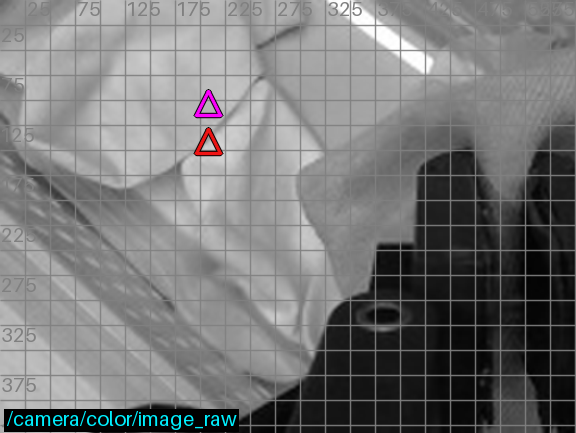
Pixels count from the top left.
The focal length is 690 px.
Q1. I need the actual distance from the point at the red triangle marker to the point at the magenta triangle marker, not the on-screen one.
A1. About 1.8 centimetres.

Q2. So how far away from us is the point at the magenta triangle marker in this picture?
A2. It's about 31.8 centimetres away.

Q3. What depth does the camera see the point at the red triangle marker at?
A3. That's 31.4 centimetres.

